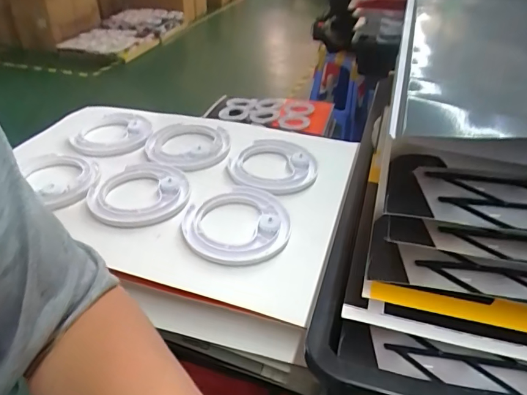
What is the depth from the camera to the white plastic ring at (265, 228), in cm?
52.6
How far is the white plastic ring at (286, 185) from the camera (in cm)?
62.0
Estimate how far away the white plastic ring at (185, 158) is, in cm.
67.0
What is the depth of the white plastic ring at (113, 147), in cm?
69.7
